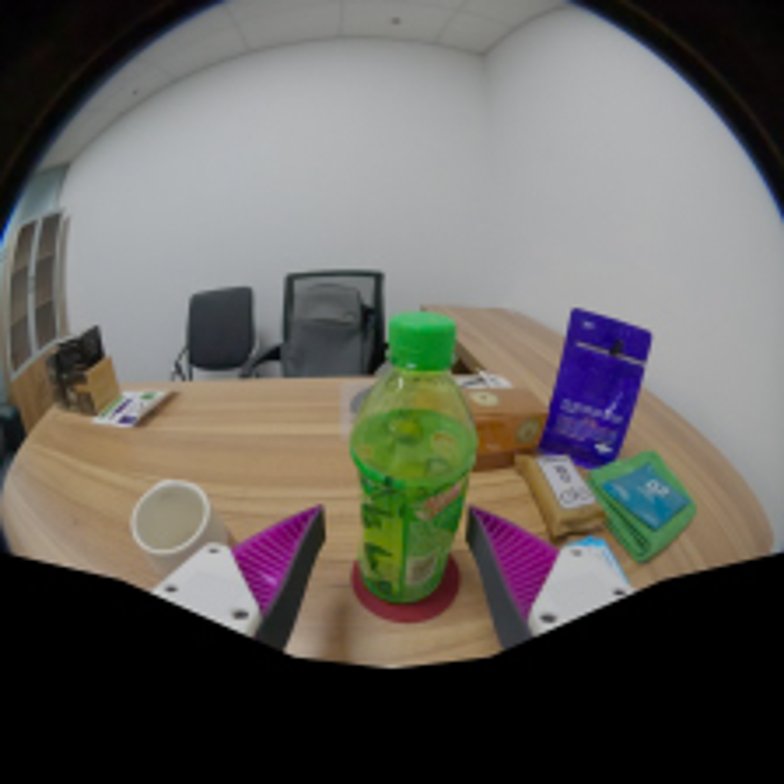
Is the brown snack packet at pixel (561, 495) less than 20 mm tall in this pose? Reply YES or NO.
NO
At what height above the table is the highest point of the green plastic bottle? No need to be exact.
It reaches 202 mm.
